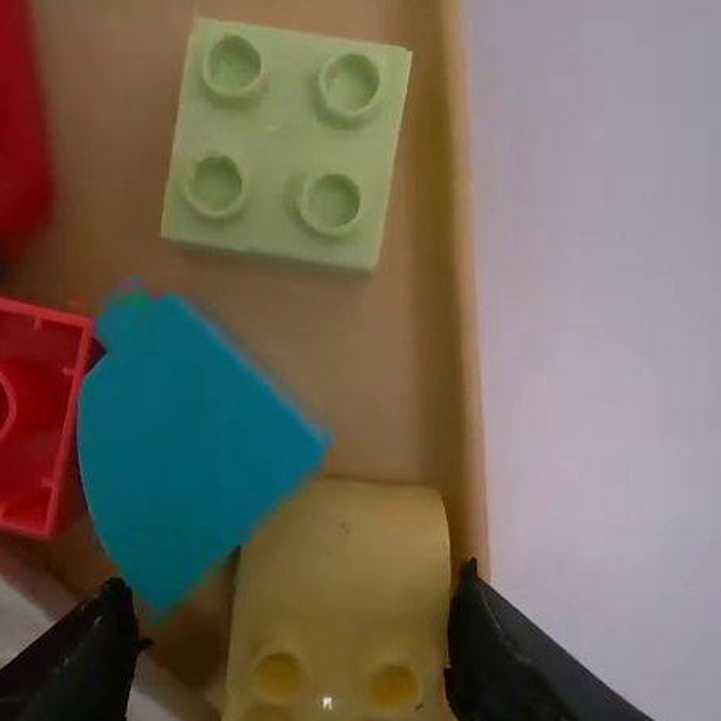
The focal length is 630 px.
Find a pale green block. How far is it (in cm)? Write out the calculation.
Pixel: (281, 136)
Edge pixels: (269, 254), (302, 33)
Size in the image = √((302 − 269)² + (254 − 33)²) = 223 px
True size ≈ 3.2 cm
Distance = focal length × true size / size in the image = 630 × 3.2 / 223 = 9.0 cm
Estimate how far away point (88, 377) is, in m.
0.08
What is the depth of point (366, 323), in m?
0.11
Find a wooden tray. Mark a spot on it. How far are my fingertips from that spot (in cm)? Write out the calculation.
Where the fingertips would meet: at (289, 615), depth ≈ 9.5 cm
Wooden tray: at (374, 350), depth ≈ 10.9 cm
Forward = object depth − fingertip depth = 10.9 − 9.5 = 1.4 cm
Right of the fingertips ≈ 1.5 cm
Down from the fingertips ≈ -4.1 cm
Total distance = √(forward² + right² + down²) = √(1.4² + 1.5² + (-4.1)²) = 4.6 cm
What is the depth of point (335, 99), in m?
0.09
